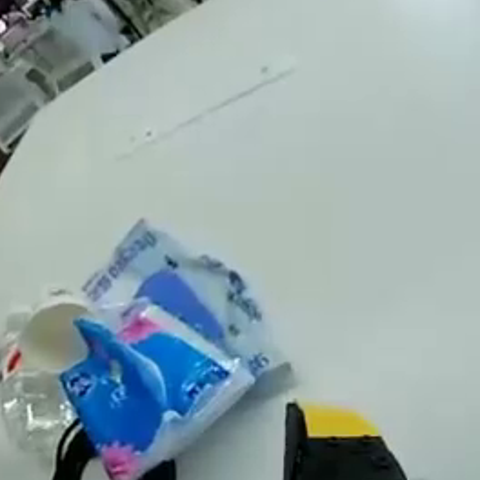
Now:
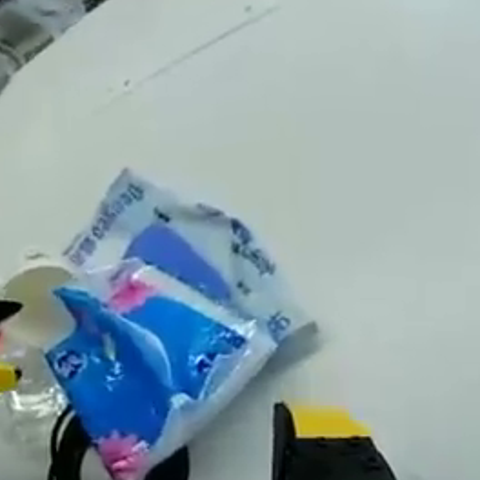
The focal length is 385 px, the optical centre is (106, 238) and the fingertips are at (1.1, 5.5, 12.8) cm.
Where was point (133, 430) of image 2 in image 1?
[131, 441]
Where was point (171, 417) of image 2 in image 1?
[162, 429]
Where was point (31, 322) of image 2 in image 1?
[48, 348]
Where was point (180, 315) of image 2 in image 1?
[178, 349]
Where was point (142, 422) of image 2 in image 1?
[139, 435]
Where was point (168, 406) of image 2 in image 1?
[160, 420]
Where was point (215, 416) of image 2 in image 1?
[200, 434]
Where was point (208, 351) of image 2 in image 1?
[198, 381]
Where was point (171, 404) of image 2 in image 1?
[163, 419]
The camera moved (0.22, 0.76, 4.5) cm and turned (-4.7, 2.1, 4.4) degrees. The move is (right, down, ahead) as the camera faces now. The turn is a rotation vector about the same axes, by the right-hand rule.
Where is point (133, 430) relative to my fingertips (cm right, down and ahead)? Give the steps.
Same point in image 1: (131, 441)
Lens distortion: too large to triangulate
Depth by eye ≈ 17.9 cm
Right of the camera ≈ 1.4 cm
Down from the camera ≈ 9.8 cm
From the fingertips = (right, down, depth) - fingertips = (1.4, 9.8, 17.9) - (1.1, 5.5, 12.8) = (0.3, 4.3, 5.1) cm
Between the fingers? no
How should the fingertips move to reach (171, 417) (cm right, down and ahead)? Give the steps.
Same point in image 1: (162, 429)
Lens distortion: too large to triangulate
Depth by eye ≈ 15.8 cm
Right of the camera ≈ 3.0 cm
Down from the camera ≈ 8.0 cm
From the fingertips = (right, down, depth) - fingertips = (3.0, 8.0, 15.8) - (1.1, 5.5, 12.8) = (1.9, 2.5, 3.0) cm
Between the fingers? no
